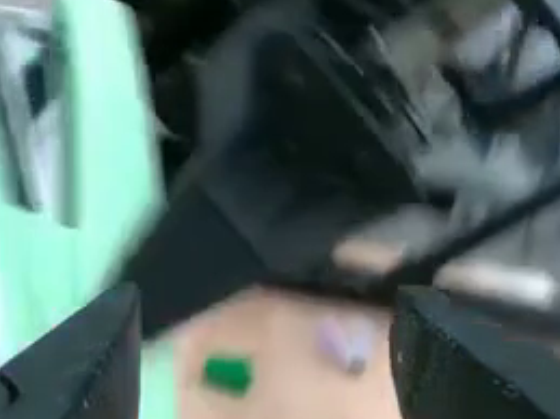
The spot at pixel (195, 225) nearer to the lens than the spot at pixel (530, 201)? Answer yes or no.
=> yes
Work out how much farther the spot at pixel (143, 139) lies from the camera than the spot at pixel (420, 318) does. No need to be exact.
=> 72 millimetres
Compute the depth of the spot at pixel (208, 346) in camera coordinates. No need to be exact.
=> 599 millimetres
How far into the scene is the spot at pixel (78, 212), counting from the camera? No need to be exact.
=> 150 millimetres
